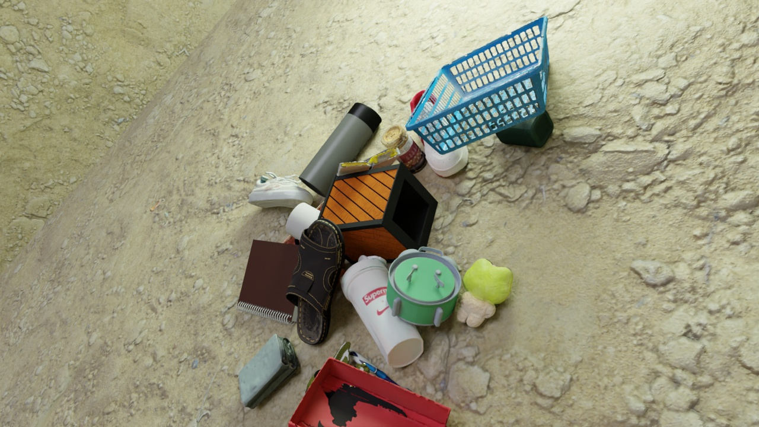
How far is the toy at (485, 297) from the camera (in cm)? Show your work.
Opposite edges: (494, 265), (469, 326)
Physical size across the view ≈ 10.9 cm
Size in pixels = sqrt((494 - 469)^2 + (326 - 265)^2) = 66 px
Focal length ≈ 540 px
Distance from the camera = focal length * physical size / size in pixels = 540 * 10.9 / 66 = 89.2 cm
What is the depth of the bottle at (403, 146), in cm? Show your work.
Opposite edges: (387, 129), (420, 169)
Physical size across the view ≈ 11.4 cm
Size in pixels = sqrt((420 - 387)^2 + (169 - 129)^2) = 52 px
Distance from the camera = focal length * physical size / size in pixels = 540 * 11.4 / 52 = 118.4 cm
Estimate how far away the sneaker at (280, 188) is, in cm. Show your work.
Opposite edges: (248, 196), (313, 197)
Physical size across the view ≈ 16.6 cm
Size in pixels = sqrt((313 - 248)^2 + (197 - 196)^2) = 65 px
Distance from the camera = focal length * physical size / size in pixels = 540 * 16.6 / 65 = 137.9 cm
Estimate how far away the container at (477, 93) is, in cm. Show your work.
Opposite edges: (406, 127), (548, 55)
Physical size across the view ≈ 31.1 cm
Size in pixels = sqrt((548 - 406)^2 + (127 - 55)^2) = 159 px
Distance from the camera = focal length * physical size / size in pixels = 540 * 31.1 / 159 = 105.6 cm
